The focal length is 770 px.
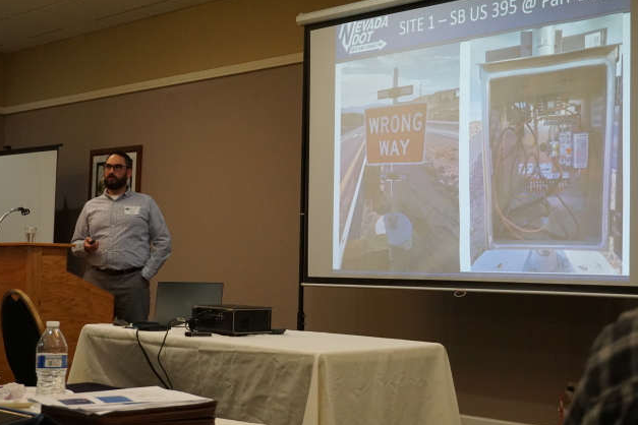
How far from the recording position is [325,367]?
2068mm

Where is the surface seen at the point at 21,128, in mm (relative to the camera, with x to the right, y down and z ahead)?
(-2914, -823, 7535)

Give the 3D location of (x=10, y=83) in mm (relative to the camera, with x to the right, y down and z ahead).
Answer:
(-3086, -1289, 7690)

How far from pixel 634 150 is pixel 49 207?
4.71 metres

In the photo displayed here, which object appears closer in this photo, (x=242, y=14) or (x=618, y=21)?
(x=618, y=21)

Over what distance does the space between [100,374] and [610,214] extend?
2240 millimetres

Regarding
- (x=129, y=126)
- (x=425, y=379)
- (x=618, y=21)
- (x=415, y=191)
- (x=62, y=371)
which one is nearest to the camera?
(x=62, y=371)

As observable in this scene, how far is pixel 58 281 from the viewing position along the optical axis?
456 centimetres

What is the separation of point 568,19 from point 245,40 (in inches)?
108

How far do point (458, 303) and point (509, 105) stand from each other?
1241 mm

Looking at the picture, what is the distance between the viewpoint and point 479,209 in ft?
12.4

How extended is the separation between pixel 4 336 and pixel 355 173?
2051mm

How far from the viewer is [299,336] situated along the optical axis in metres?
2.63

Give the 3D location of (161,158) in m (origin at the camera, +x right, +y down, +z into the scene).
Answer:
(-1.28, -0.44, 6.23)

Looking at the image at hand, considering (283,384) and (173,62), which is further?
(173,62)

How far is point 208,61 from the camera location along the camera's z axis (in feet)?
19.5

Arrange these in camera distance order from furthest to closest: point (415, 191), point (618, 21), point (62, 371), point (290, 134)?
point (290, 134) → point (415, 191) → point (618, 21) → point (62, 371)

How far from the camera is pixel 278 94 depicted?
5.43 meters

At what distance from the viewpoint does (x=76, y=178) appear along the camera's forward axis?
22.6ft

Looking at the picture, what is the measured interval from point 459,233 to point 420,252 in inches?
9.6

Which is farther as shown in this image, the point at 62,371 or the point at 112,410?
the point at 62,371

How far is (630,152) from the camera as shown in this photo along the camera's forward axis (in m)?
3.36

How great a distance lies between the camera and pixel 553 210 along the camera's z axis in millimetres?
3567
